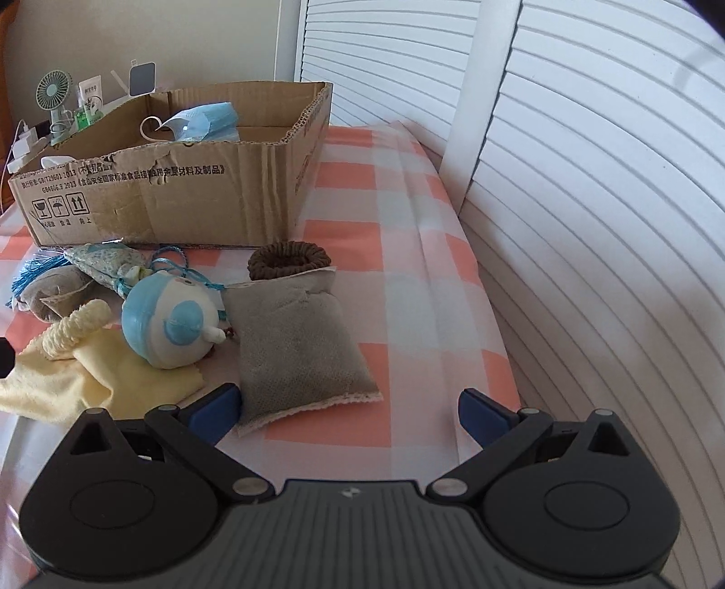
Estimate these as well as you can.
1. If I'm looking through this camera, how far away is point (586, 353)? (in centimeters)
Roughly 23.9 centimeters
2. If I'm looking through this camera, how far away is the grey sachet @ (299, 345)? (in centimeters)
Roughly 15.3 centimeters
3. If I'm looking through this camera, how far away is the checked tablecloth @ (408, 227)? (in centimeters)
Roughly 25.6 centimeters
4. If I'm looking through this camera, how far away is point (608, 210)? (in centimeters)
Roughly 19.1 centimeters
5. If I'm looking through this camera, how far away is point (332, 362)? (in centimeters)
Roughly 15.1 centimeters
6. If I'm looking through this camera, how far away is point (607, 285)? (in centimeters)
Roughly 20.8 centimeters
